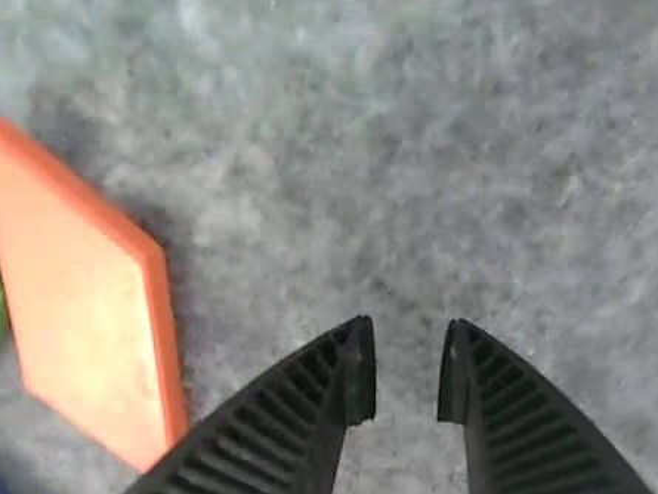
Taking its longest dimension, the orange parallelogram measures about 2 inches.
